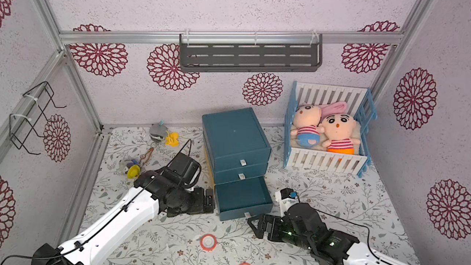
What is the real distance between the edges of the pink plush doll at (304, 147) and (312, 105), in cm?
16.6
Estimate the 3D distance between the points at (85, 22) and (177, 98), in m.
0.427
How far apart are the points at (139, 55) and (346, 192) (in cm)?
92.4
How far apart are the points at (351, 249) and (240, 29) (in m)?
0.760
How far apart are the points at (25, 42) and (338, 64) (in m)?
1.076
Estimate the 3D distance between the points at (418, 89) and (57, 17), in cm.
123.1
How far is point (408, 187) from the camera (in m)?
0.979
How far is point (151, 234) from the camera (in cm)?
91.9
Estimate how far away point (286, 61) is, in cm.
95.6
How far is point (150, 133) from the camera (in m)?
1.150
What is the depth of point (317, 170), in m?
1.088
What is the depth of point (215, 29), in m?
0.948
